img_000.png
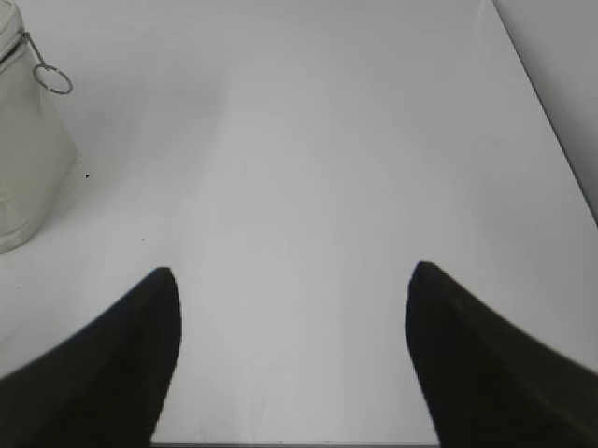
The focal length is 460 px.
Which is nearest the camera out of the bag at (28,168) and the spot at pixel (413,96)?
The bag at (28,168)
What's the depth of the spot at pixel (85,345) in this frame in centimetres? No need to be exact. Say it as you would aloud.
Eight centimetres
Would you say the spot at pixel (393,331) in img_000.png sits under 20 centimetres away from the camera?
Nope
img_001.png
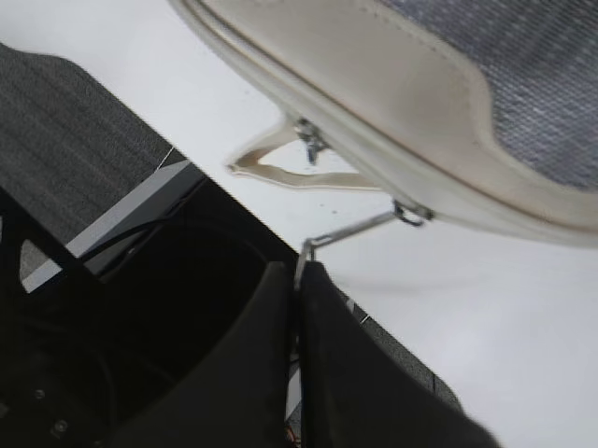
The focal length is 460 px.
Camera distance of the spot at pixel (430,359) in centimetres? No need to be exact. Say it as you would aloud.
Twenty-eight centimetres
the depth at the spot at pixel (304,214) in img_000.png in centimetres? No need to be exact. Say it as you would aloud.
Thirty-nine centimetres
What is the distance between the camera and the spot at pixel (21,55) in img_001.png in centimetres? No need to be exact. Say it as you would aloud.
One hundred eleven centimetres
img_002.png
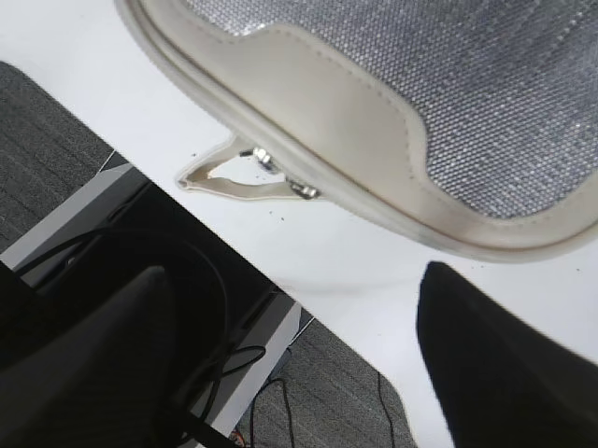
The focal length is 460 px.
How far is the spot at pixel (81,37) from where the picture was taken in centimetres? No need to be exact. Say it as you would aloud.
Twenty-seven centimetres
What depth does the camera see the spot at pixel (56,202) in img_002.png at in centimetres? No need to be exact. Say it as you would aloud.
One hundred eight centimetres
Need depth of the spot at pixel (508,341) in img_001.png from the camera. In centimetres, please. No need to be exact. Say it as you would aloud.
Twenty-seven centimetres
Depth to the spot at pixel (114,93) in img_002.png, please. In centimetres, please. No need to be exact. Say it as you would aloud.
Twenty-seven centimetres
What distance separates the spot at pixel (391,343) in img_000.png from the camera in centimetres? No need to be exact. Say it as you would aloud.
Thirty-three centimetres
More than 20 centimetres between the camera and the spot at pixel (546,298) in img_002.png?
Yep
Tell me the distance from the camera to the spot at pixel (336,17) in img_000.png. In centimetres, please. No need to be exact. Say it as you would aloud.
Fifty-six centimetres
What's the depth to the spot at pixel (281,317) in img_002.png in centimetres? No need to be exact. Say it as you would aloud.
Seventy-four centimetres
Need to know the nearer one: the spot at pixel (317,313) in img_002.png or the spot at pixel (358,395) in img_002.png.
The spot at pixel (317,313) in img_002.png
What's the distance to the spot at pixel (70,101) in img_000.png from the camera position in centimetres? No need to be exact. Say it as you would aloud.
Forty-six centimetres
